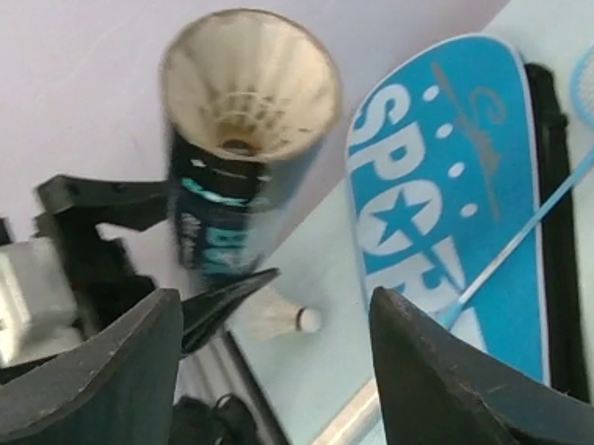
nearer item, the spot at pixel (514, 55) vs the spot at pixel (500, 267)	The spot at pixel (500, 267).
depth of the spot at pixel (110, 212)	36 centimetres.
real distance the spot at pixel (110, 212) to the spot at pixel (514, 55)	52 centimetres.
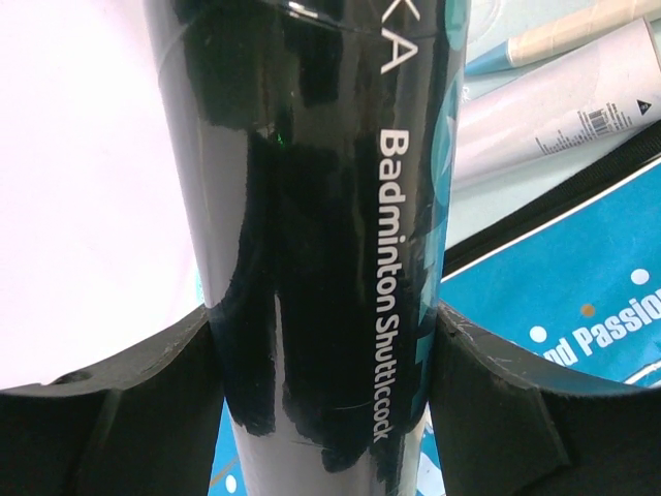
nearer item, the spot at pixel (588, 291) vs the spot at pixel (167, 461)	The spot at pixel (167, 461).
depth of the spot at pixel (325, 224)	8 centimetres.
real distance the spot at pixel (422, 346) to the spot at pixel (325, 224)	5 centimetres.
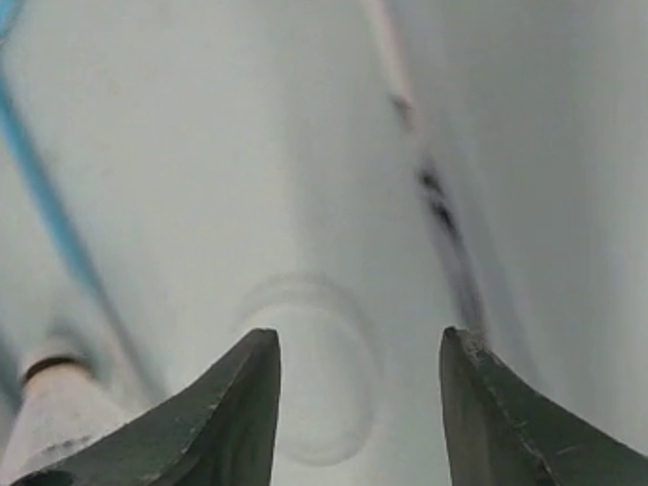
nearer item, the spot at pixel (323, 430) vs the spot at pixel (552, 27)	The spot at pixel (552, 27).
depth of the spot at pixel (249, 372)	12 centimetres.
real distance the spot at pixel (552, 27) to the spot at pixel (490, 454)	17 centimetres.
